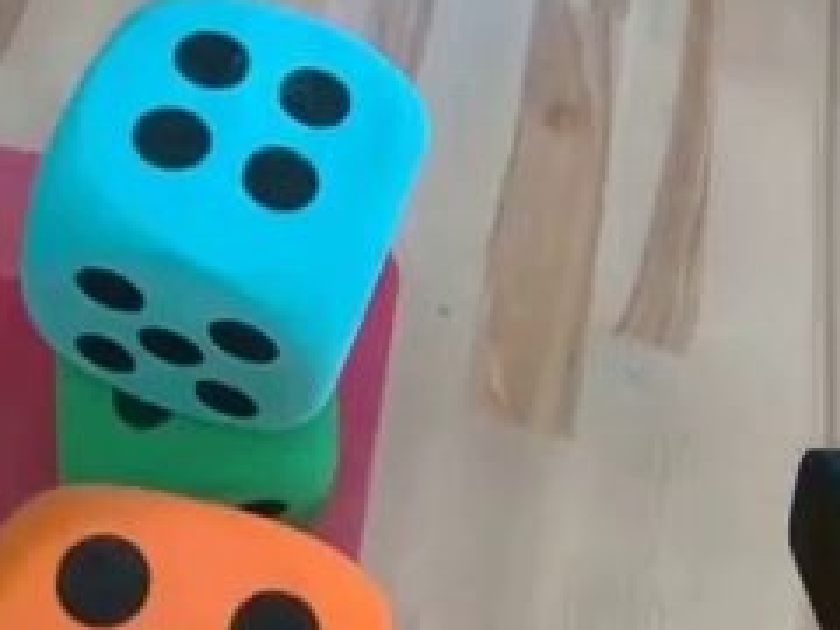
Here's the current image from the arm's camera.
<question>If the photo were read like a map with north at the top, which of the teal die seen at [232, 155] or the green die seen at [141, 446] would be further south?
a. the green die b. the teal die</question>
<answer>a. the green die</answer>
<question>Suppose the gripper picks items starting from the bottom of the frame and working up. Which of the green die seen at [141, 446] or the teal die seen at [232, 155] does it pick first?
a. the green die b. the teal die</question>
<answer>a. the green die</answer>
